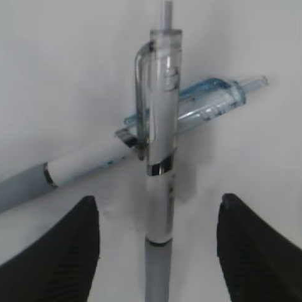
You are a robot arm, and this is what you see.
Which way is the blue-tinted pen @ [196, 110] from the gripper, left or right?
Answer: Right
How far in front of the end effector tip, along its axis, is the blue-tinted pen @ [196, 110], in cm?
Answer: 2.0 cm
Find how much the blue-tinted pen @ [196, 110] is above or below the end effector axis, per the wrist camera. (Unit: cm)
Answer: Up: 3.1 cm
